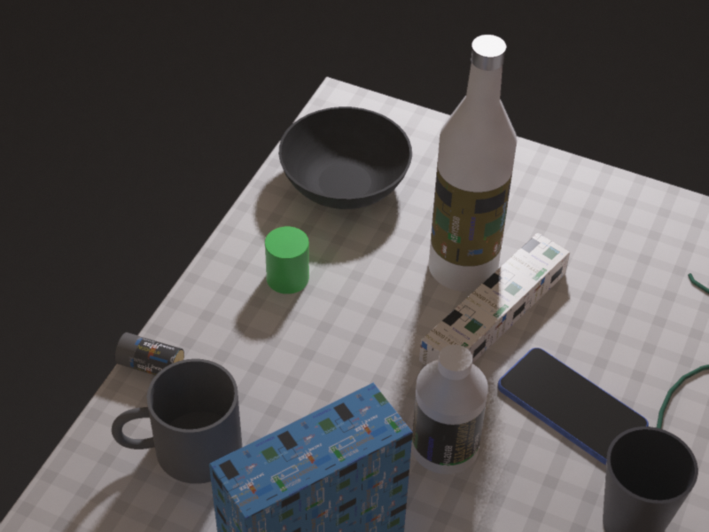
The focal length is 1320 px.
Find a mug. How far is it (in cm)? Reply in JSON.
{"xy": [188, 407], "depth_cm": 128.3}
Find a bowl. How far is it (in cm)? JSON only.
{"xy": [345, 156], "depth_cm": 153.3}
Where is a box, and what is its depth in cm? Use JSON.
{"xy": [499, 300], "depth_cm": 135.2}
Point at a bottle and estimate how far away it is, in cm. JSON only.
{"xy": [473, 177], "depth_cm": 128.0}
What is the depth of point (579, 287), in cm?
141.2
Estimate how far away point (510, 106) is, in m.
3.009
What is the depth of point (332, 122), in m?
1.527
